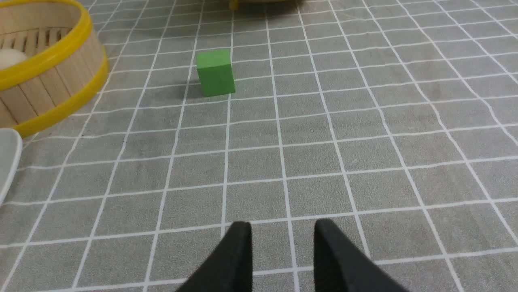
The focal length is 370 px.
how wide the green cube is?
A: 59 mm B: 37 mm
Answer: B
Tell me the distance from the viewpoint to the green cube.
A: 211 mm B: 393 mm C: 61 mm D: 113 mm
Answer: B
